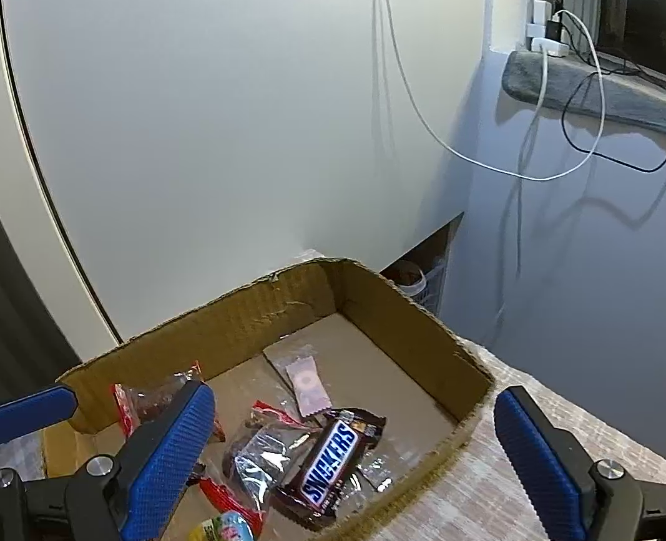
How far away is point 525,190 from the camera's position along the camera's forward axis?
605mm

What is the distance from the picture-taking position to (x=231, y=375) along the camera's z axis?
0.287 m

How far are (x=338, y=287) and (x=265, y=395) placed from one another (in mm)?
106

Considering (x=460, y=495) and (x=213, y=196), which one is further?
(x=213, y=196)

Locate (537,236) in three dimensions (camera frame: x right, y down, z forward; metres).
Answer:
(0.369, -0.064, 0.625)

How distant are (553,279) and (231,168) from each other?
59.4cm

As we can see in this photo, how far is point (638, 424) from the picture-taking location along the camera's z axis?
568 mm

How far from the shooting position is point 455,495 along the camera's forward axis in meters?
0.204

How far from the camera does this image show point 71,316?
0.846 feet

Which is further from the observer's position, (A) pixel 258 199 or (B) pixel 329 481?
(A) pixel 258 199

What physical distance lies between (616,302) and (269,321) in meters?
0.598

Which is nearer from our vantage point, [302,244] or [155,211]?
[155,211]

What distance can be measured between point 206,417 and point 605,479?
0.108 metres

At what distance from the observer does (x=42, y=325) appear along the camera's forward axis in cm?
35.5

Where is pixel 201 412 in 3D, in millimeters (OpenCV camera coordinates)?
(-39, 41, 103)

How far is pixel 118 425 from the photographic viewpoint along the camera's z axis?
0.802 ft

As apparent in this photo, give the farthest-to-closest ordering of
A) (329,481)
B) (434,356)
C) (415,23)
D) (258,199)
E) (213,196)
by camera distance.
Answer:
(415,23) → (258,199) → (213,196) → (434,356) → (329,481)

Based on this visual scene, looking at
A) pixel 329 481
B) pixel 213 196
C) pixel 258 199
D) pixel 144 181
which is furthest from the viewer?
pixel 258 199

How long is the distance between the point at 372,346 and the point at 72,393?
223mm

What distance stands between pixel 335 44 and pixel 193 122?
167mm

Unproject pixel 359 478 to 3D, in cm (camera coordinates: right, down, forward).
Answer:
(1.5, 13.0, 21.5)

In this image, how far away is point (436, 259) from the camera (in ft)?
2.609

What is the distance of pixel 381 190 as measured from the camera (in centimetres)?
50.4
